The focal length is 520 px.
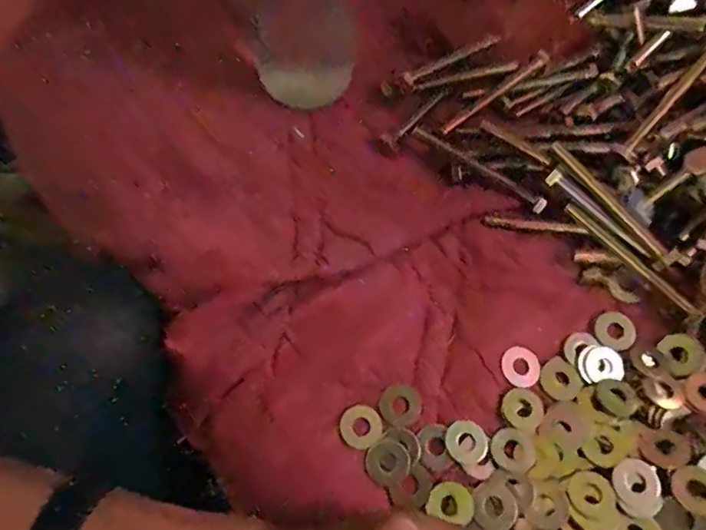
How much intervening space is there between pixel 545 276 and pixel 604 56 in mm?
187

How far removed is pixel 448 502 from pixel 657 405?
13.7 cm

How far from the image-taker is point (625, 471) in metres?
0.290

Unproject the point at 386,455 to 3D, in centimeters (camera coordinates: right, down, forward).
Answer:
(1.9, 11.0, 30.1)

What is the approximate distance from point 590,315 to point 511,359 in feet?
0.203

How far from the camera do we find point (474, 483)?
294 mm

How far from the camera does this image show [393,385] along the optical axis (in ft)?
1.033

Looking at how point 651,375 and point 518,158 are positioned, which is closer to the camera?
point 651,375

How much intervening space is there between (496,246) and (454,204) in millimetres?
41

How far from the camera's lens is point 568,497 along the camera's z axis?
288 millimetres

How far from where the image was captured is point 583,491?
288 mm

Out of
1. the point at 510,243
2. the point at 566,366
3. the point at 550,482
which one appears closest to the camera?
the point at 550,482

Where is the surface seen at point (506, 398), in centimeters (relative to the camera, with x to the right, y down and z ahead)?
(9.2, 8.0, 31.3)

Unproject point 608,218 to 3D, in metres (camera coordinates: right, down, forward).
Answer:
(0.168, -0.031, 0.344)

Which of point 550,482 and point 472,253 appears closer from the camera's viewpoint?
point 550,482

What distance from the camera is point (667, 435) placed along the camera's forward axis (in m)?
0.300

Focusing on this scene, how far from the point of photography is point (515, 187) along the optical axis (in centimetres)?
36.5

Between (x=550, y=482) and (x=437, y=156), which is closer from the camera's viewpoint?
(x=550, y=482)

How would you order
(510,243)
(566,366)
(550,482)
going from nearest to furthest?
(550,482)
(566,366)
(510,243)

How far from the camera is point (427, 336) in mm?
325

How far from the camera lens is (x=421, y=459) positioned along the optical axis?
30.0 centimetres

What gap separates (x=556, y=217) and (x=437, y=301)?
4.02 inches
